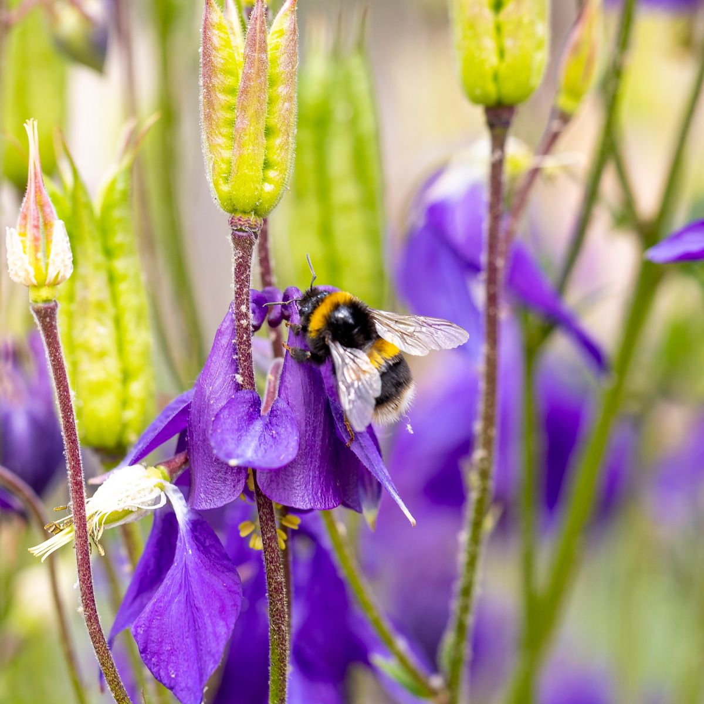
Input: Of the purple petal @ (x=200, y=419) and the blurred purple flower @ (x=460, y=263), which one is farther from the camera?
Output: The blurred purple flower
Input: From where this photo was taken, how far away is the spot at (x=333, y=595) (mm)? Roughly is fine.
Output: 187 millimetres
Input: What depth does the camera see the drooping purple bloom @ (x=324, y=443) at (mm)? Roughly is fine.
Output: 152 millimetres
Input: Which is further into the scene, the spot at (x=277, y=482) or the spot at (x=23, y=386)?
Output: The spot at (x=23, y=386)
